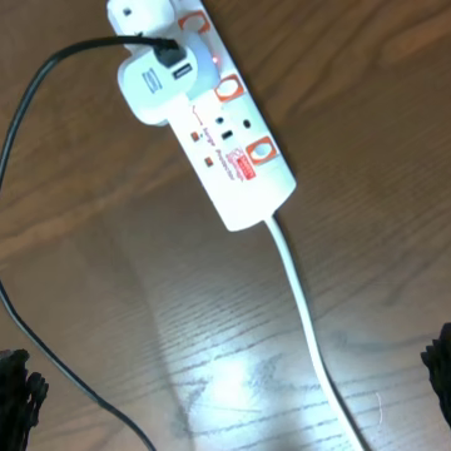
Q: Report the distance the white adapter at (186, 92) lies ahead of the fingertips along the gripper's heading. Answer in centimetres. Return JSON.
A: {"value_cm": 22.5}
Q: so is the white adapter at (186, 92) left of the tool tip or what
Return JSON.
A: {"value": true}
